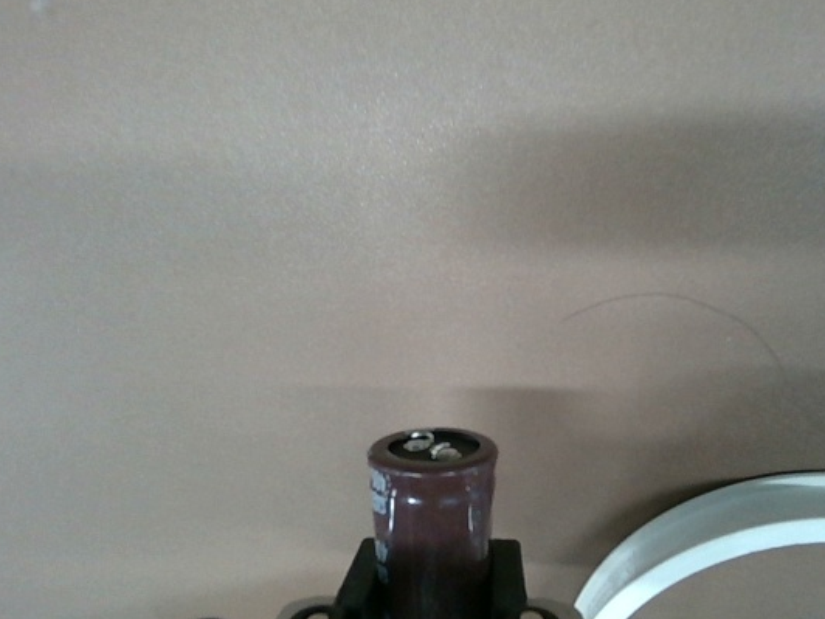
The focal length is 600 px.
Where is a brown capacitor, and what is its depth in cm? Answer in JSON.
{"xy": [428, 573], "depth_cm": 12.9}
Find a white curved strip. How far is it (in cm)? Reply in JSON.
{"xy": [768, 534], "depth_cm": 15.9}
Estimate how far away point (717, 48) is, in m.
0.15
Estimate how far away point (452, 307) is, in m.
0.18
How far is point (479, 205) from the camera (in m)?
0.17
